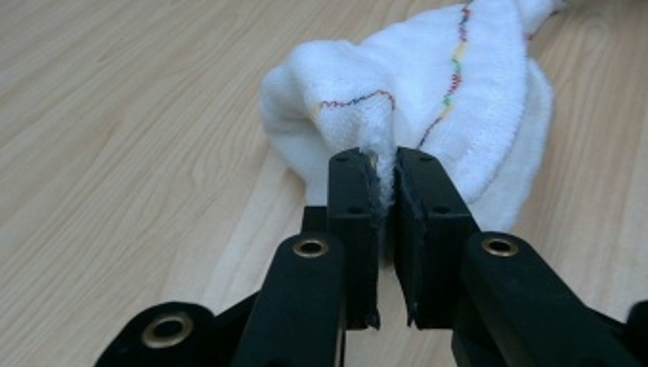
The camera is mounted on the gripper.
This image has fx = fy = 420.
The point at (467, 257) is at a depth of 7.5 cm.
For the point at (0, 58) versus the point at (186, 281), closer to the camera is the point at (186, 281).
The estimated depth of the point at (43, 255) from the camera is 21.0 cm.
From the camera, the point at (188, 115) is more distant than the point at (406, 192) by 16.0 cm.
